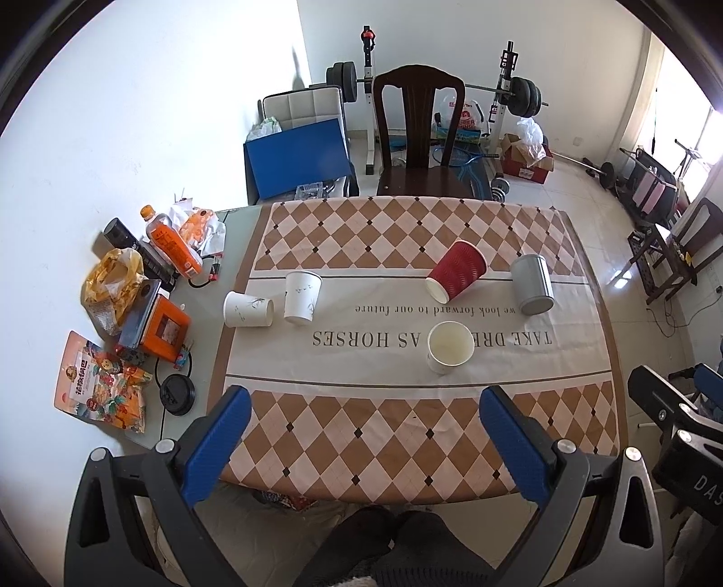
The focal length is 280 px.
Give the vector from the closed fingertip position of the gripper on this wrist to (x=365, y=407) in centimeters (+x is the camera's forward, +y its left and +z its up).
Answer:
(33.3, -0.5, -14.2)

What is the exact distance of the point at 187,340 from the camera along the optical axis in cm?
54.6

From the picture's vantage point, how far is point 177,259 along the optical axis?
0.559 meters

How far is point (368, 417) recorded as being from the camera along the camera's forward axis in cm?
45.5

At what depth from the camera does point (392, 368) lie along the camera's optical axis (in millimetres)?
494

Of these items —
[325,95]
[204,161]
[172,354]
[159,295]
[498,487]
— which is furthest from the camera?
[325,95]

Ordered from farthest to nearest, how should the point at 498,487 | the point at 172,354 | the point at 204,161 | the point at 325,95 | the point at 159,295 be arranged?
the point at 325,95 → the point at 204,161 → the point at 172,354 → the point at 159,295 → the point at 498,487

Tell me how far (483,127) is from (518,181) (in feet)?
1.708

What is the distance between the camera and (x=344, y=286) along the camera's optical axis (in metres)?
0.584

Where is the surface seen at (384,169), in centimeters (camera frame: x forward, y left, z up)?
(131.8, -11.1, 71.0)

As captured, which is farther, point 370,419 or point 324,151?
point 324,151

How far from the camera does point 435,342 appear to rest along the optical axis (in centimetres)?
44.7

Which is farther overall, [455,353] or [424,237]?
[424,237]

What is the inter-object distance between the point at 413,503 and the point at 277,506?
1.606 ft

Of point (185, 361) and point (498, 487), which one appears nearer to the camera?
point (498, 487)

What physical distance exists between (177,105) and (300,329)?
31.21 inches

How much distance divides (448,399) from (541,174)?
7.205 feet

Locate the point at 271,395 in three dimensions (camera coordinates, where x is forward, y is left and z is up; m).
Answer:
(0.483, 0.172, -0.167)

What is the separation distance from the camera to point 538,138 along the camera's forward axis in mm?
1506

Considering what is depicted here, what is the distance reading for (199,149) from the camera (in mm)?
716

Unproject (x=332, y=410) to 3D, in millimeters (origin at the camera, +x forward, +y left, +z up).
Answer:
(464, 54, -184)

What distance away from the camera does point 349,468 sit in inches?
16.25

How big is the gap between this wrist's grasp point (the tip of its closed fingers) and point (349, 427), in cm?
36.3

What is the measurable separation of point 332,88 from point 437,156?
3.059 feet

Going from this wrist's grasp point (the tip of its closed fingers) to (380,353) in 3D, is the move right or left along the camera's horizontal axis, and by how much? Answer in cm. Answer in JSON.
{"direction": "right", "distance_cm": 3.2}

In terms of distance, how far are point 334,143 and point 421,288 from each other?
37.31 inches

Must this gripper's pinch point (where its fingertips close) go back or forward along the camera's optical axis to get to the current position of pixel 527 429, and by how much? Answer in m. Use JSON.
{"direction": "back", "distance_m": 0.054}
